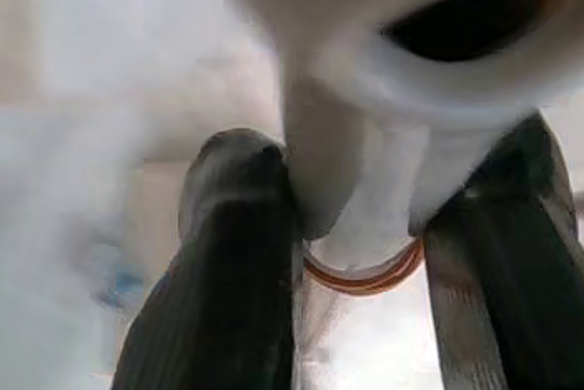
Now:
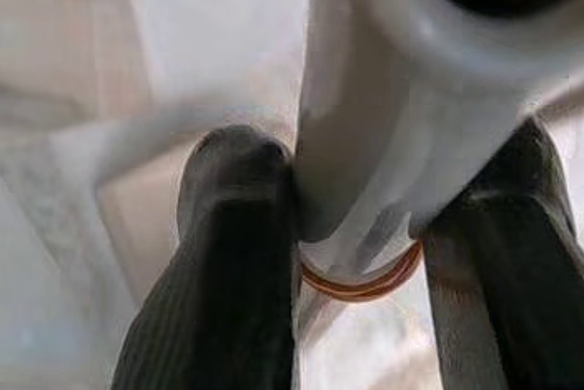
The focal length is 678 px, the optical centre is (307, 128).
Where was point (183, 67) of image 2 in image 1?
[76, 61]
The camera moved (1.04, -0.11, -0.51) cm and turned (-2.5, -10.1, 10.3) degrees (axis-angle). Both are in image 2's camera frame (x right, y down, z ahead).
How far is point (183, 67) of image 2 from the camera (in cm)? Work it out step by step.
In image 1: (76, 61)
Lens distortion: small
Corrected for the turn = (76, 61) rotated by (2.5, 10.1, -10.3) degrees = (191, 65)
Shift in x = 191 - 183 = 8 px, too small to triangulate
Estimated depth ≈ 82.4 cm
